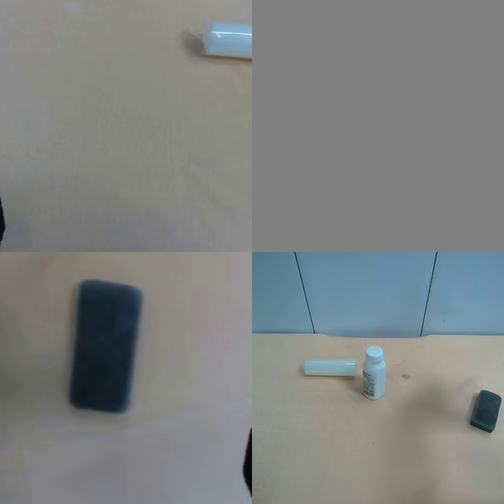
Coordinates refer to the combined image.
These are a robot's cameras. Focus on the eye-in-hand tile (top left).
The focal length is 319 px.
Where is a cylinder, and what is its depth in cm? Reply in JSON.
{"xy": [248, 41], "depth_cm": 45.1}
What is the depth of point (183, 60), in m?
0.480
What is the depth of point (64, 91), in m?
0.433
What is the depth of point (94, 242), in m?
0.332
